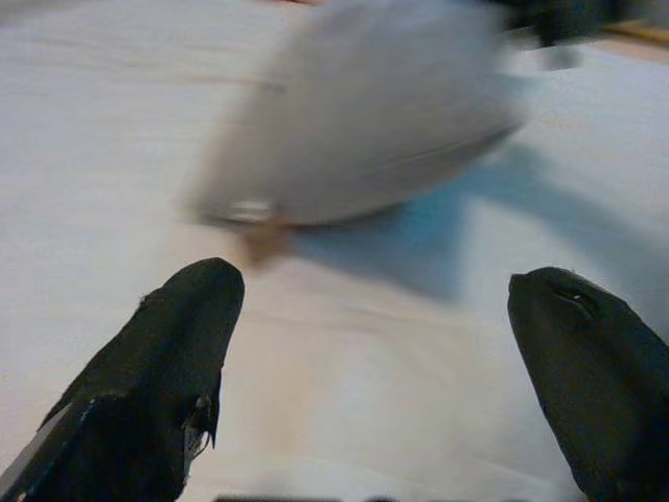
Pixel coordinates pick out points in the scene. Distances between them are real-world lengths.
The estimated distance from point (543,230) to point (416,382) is eighteen centimetres.
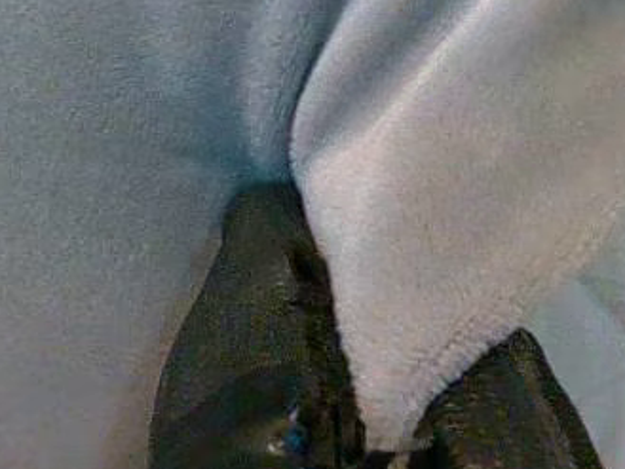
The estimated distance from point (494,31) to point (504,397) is three centimetres.
